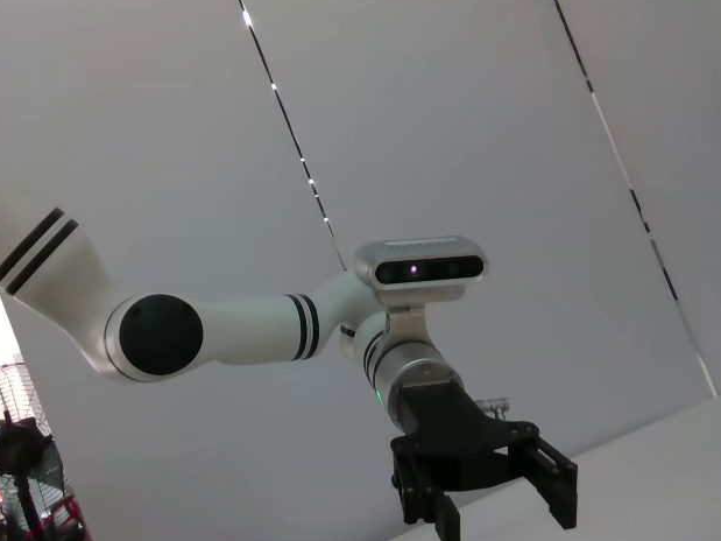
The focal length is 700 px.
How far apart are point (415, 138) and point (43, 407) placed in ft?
1.88

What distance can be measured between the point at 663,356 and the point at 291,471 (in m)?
0.52

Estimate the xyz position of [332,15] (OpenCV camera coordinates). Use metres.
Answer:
(-0.037, -0.335, 0.937)

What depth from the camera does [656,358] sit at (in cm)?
95.6

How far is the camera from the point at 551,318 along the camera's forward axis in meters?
0.95

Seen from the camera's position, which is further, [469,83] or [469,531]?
[469,83]

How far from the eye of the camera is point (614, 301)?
0.96 meters

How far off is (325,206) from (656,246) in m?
0.46

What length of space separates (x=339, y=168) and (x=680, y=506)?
55.0 centimetres

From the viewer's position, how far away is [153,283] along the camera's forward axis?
87.9 cm

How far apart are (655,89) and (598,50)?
0.11 meters

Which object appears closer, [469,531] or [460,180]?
[469,531]

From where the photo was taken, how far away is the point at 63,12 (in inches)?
34.87

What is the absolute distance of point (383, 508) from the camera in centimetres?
90.8

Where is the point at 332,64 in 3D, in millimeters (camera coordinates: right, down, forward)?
(-37, -270, 932)

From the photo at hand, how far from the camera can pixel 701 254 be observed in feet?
2.91

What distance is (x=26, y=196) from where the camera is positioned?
0.87 meters

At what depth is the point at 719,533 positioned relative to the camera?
0.59m

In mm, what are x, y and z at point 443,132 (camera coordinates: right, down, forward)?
(110, -184, 942)

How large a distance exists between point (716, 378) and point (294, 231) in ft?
1.95
